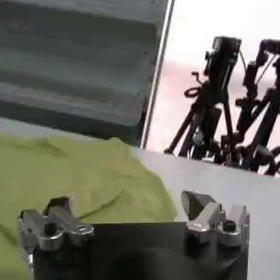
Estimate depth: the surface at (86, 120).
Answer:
1365 mm
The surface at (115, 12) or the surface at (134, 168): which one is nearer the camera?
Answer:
the surface at (134, 168)
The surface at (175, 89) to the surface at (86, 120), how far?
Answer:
488 mm
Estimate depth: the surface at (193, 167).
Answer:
528 mm
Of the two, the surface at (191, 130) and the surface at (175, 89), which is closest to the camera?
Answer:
the surface at (191, 130)
